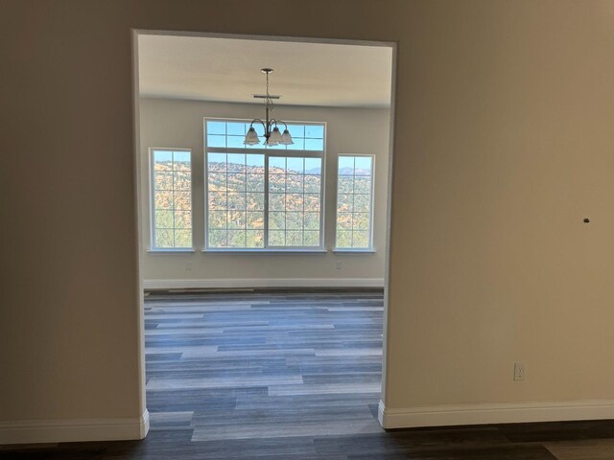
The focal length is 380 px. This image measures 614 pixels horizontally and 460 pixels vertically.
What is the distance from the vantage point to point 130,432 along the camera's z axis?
2.13m

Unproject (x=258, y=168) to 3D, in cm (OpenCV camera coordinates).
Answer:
(-71, -91, 554)

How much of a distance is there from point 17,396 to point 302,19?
2537mm

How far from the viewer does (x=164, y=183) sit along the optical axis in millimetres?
5387

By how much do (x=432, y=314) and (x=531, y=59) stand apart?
1.54 m

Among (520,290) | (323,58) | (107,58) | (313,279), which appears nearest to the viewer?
(107,58)

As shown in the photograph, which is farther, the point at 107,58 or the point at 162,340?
the point at 162,340

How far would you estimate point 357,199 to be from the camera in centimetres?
572

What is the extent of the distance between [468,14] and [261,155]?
3.79 m

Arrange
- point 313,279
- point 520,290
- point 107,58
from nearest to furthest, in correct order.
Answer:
point 107,58 < point 520,290 < point 313,279

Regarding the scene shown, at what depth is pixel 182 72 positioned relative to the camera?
386 cm

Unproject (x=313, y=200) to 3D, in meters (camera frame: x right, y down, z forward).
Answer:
(0.09, -0.44, 5.67)

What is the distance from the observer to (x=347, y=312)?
4.49 m

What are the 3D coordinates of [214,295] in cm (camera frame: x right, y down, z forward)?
(-125, 89, 512)

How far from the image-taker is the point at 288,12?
1.97 meters

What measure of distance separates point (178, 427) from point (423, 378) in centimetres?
148

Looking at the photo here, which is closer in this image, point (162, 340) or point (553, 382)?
point (553, 382)

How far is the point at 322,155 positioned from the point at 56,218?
4.05 meters

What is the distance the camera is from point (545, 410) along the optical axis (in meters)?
2.36

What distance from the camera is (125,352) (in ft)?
6.86

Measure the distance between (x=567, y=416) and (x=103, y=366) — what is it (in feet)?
9.20

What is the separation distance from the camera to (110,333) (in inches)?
81.7

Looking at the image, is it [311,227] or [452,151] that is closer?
[452,151]
